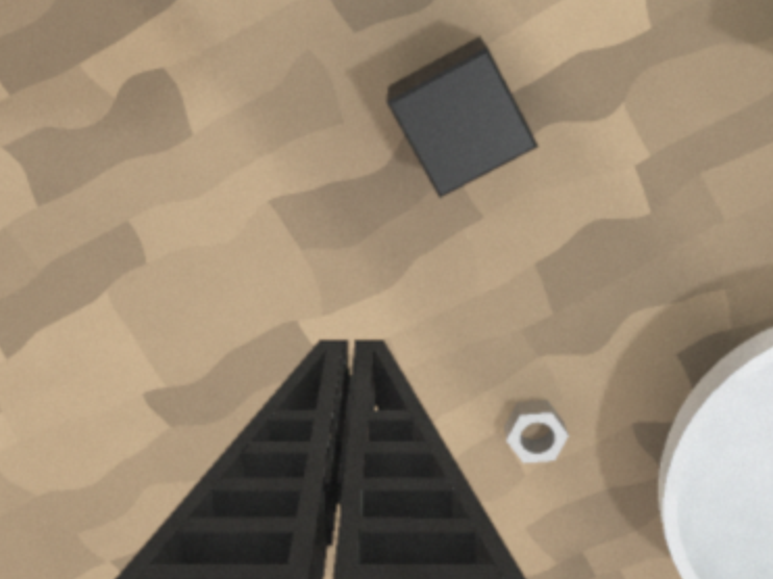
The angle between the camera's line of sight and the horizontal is 69°.
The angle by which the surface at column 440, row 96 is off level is 0°.
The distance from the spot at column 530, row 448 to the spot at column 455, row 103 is 0.14 m.
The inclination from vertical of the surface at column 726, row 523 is 57°.
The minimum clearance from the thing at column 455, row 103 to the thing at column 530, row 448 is 0.09 m.
